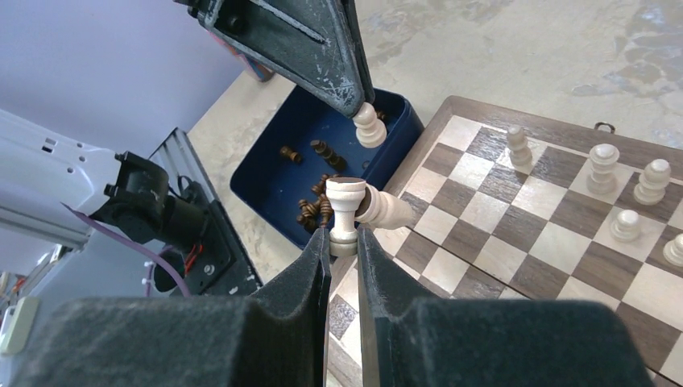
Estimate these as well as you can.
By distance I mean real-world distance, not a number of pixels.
- Please determine how far apart pixel 58,52 and pixel 613,71 are.
- 73.7 cm
- Tell me the distance between the camera and pixel 127,260.
- 58.9 cm
- How far off is pixel 613,71 from whoever took this picture?
- 31.1 cm
- For this image, determine the depth of pixel 58,52.
- 54.0 cm
- distance camera pixel 3,191
- 59.5 cm
